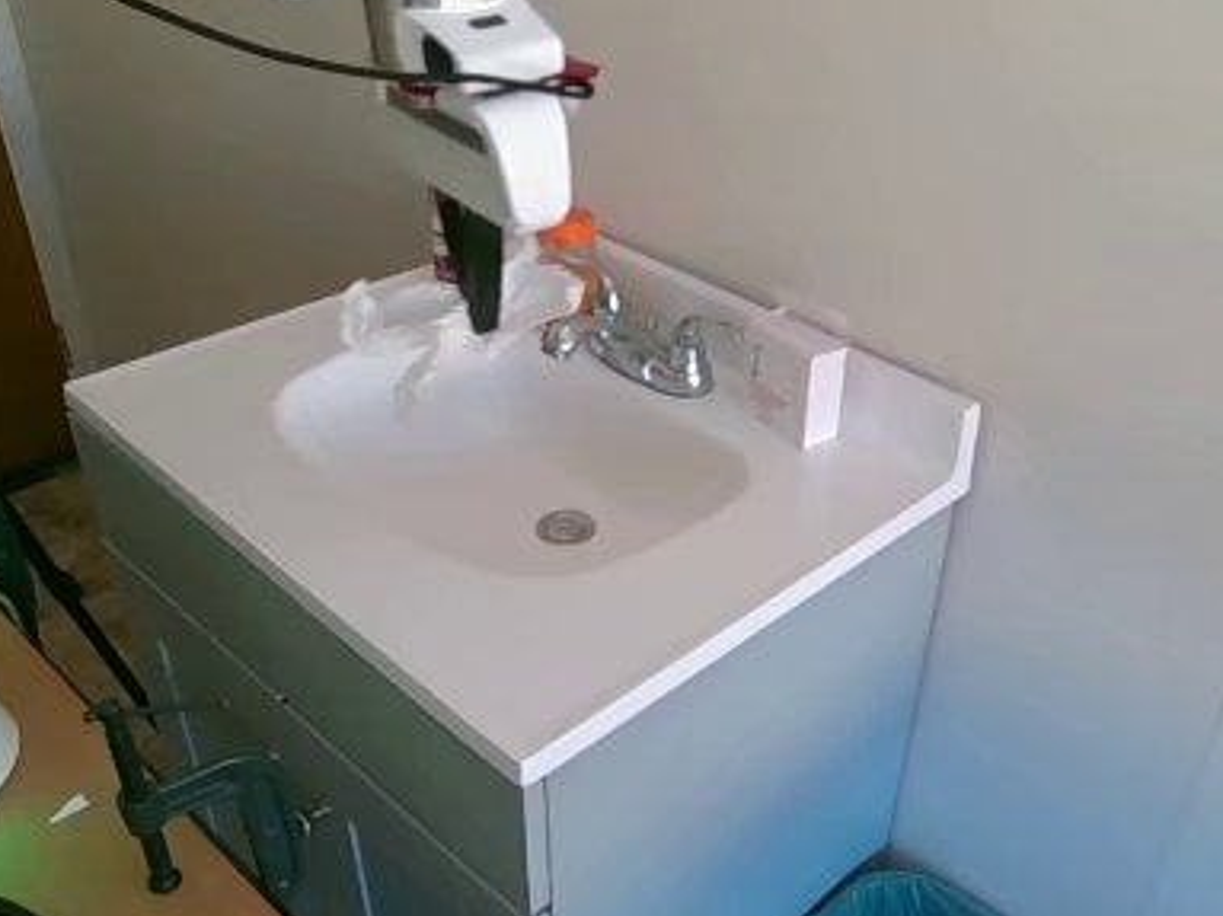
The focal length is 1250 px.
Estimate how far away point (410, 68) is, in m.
0.70
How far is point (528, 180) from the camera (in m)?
0.70
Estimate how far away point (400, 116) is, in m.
0.79
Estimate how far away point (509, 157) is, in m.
0.69
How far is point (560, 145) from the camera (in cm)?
70.2
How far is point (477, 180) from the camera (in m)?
0.73
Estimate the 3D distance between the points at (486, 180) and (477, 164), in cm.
1.2
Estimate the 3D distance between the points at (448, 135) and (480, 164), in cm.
4.0
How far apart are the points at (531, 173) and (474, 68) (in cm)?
6.3
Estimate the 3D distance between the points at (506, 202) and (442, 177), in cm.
8.7
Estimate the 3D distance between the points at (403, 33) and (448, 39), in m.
0.04
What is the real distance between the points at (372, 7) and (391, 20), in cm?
1.7
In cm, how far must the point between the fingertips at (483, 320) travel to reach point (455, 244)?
5.6
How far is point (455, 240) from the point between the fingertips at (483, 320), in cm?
5.8
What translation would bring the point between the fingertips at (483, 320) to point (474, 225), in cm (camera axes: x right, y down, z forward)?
0.4, -4.9, -6.0
